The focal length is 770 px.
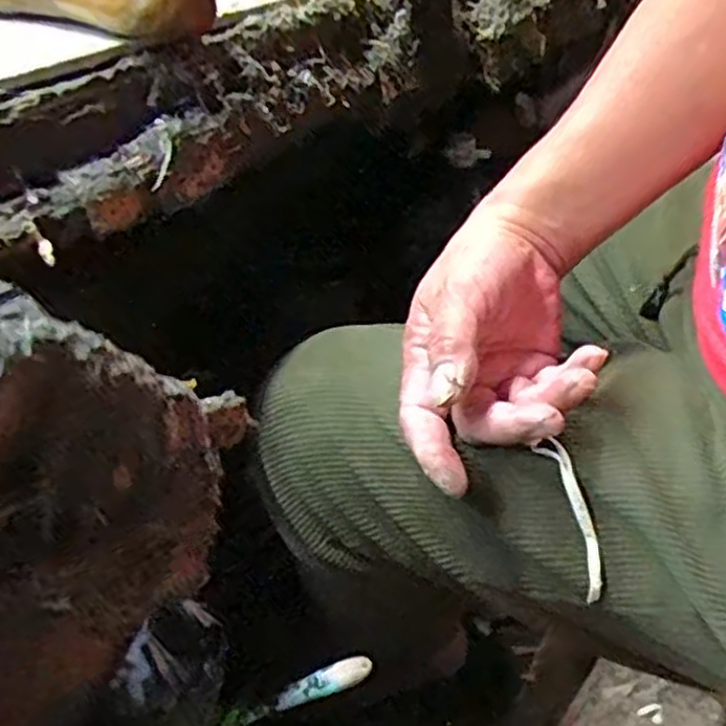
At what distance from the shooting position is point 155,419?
198mm

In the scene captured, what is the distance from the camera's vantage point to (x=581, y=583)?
1.186ft

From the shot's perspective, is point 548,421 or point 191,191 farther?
point 191,191

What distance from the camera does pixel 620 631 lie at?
35.7 cm

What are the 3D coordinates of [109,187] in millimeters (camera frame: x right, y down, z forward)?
(-118, -83, 368)

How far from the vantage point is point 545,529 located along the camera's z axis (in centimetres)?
36.6

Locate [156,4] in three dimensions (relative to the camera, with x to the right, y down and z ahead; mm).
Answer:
(-98, -172, 373)

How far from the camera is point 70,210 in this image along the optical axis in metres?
0.357

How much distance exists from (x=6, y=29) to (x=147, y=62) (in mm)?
139

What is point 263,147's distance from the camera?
45.2 cm

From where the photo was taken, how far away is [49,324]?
0.183m

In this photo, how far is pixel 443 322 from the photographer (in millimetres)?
367

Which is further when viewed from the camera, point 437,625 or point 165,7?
point 437,625

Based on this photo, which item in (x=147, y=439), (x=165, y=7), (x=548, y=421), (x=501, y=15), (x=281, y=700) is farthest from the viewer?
(x=501, y=15)

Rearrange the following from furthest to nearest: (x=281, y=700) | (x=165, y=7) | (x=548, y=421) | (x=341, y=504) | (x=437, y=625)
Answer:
(x=437, y=625)
(x=281, y=700)
(x=341, y=504)
(x=165, y=7)
(x=548, y=421)

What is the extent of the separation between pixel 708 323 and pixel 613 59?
0.159 metres

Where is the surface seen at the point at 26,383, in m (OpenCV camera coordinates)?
(-0.073, 0.004, 0.175)

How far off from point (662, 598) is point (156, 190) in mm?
310

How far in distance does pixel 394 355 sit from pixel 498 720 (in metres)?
0.479

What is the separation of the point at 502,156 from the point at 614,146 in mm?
621

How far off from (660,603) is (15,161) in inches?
13.75

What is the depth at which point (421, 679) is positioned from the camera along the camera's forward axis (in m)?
0.750

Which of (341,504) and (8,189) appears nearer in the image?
(8,189)
